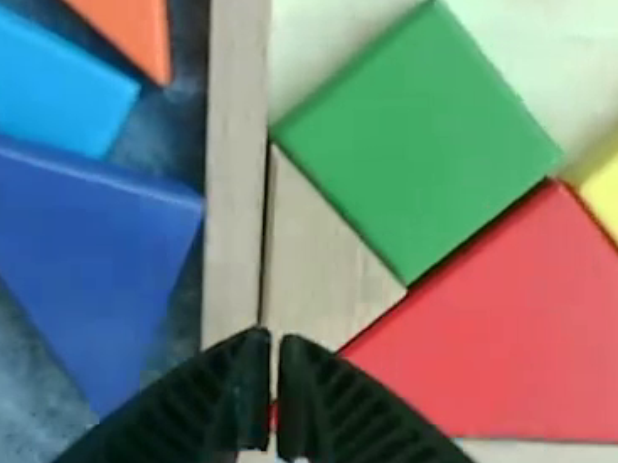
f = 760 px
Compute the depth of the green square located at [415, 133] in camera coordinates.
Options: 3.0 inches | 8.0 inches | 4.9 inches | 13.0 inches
4.9 inches
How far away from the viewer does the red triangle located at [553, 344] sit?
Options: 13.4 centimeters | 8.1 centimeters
13.4 centimeters
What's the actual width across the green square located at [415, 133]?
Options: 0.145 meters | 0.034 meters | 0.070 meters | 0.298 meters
0.034 meters
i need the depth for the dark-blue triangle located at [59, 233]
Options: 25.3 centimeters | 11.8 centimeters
11.8 centimeters
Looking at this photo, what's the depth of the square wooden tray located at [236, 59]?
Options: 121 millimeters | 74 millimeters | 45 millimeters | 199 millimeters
121 millimeters
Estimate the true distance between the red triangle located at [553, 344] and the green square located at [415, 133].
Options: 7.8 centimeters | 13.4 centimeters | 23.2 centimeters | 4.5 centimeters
4.5 centimeters
